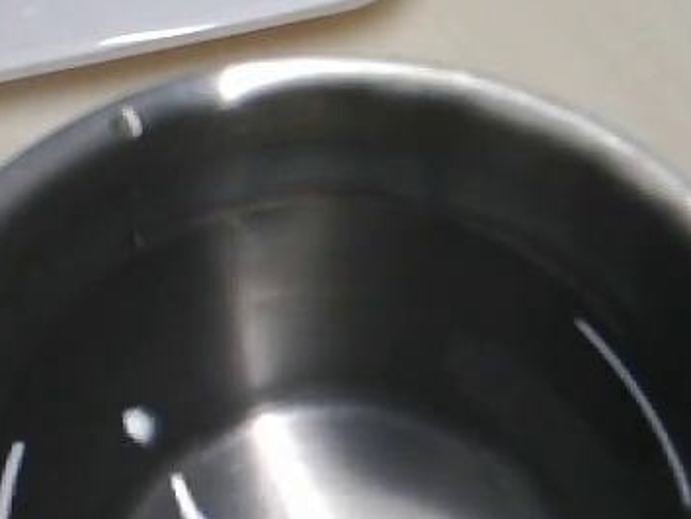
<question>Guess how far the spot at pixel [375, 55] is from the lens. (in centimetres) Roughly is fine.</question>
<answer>roughly 22cm</answer>
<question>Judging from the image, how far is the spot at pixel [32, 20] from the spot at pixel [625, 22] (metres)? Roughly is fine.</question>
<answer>roughly 0.14m</answer>
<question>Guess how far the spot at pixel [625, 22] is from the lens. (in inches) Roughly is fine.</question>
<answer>roughly 9in</answer>
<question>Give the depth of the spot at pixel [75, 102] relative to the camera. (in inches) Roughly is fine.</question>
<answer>roughly 8in</answer>
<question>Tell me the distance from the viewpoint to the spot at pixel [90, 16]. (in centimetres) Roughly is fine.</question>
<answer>roughly 23cm</answer>
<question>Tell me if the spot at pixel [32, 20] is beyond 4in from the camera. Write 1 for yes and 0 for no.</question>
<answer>1</answer>
